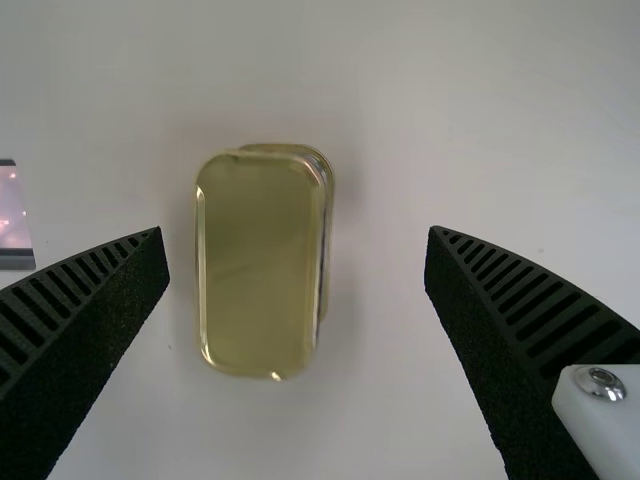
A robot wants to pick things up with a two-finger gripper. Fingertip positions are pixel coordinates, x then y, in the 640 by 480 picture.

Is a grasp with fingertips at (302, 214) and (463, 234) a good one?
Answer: No

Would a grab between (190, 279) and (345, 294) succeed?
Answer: Yes

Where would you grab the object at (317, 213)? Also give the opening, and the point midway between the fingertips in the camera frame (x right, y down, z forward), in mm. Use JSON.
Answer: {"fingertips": [[190, 247], [346, 259]], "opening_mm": 73, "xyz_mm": [-24, 9, 182]}

